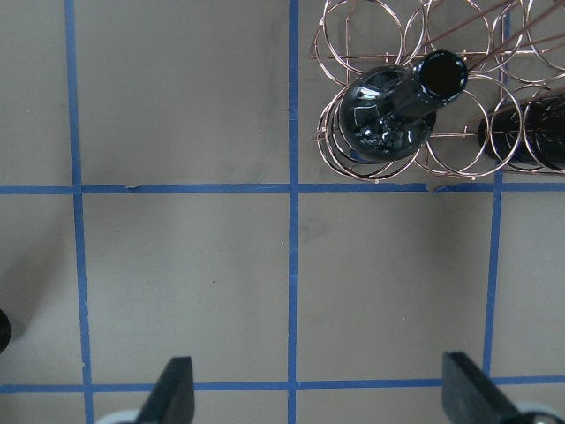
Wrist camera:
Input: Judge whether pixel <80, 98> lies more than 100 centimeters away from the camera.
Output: No.
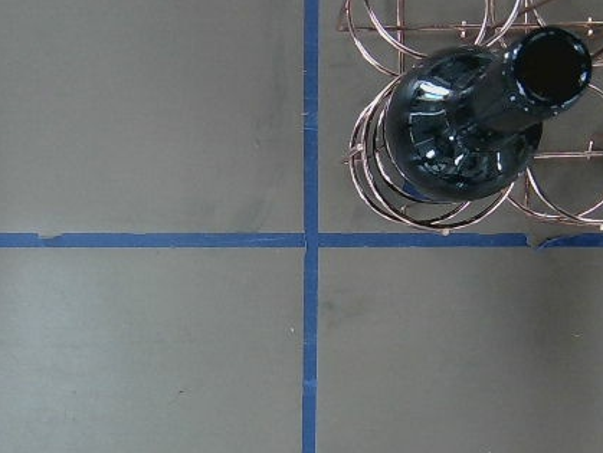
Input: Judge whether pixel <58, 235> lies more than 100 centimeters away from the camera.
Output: No.
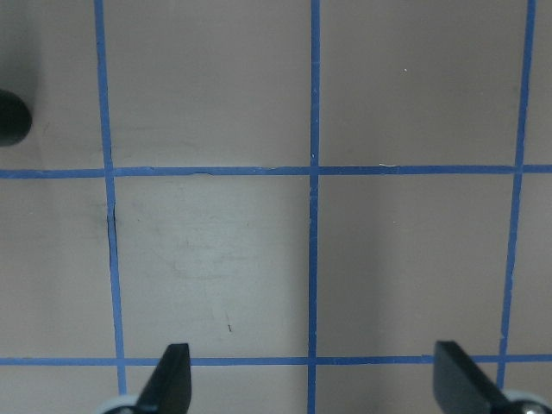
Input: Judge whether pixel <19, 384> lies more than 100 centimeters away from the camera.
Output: No.
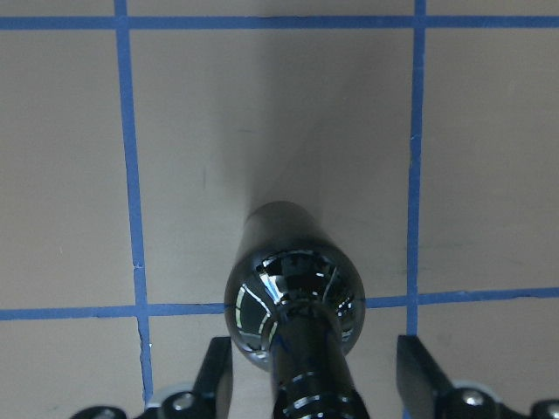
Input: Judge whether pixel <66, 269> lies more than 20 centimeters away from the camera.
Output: Yes.
